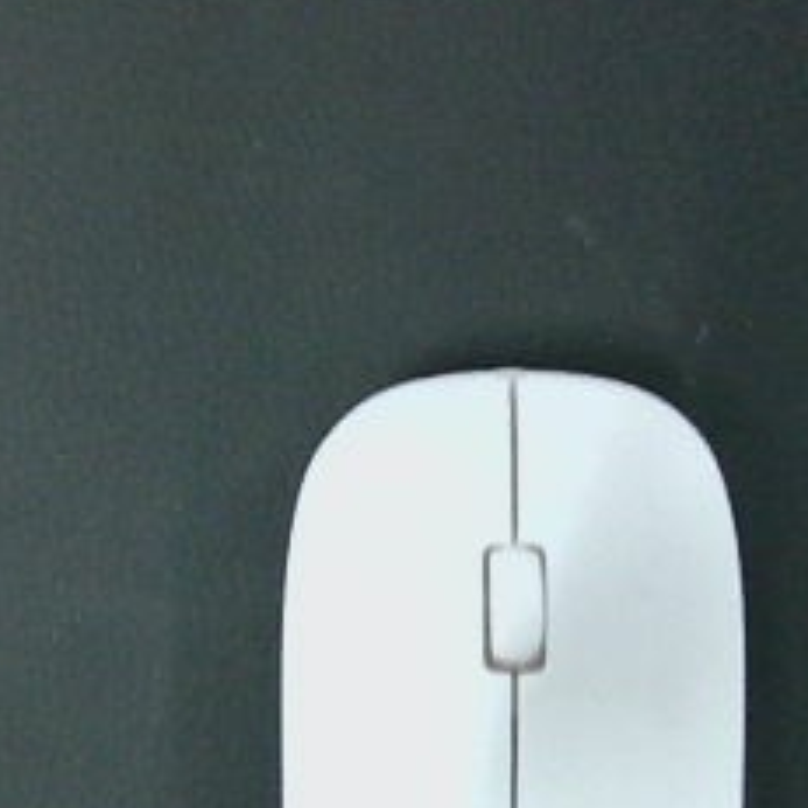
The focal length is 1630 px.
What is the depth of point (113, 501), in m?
0.214
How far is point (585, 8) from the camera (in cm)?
19.6
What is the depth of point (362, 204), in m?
0.203
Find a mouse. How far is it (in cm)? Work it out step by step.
Position in the image: (512, 564)
Edge pixels: (281, 767), (743, 767)
Apparent size = 743 - 281 = 462 px
Physical size: about 5.7 cm
Distance = focal length * physical size / apparent size = 1630 * 5.7 / 462 = 20.1 cm
